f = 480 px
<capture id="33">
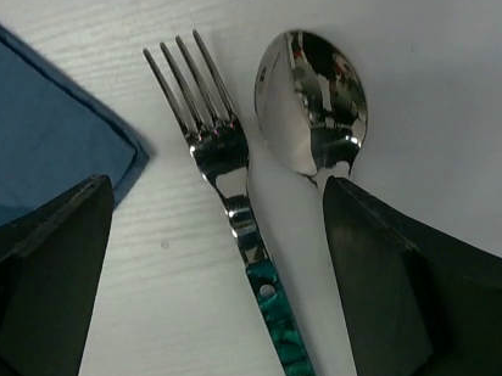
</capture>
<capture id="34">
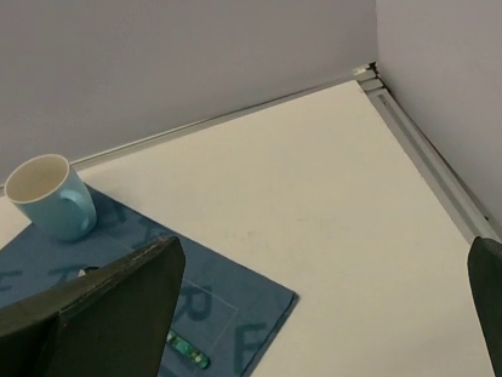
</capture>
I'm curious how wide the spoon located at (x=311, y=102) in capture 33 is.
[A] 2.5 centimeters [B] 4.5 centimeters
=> B
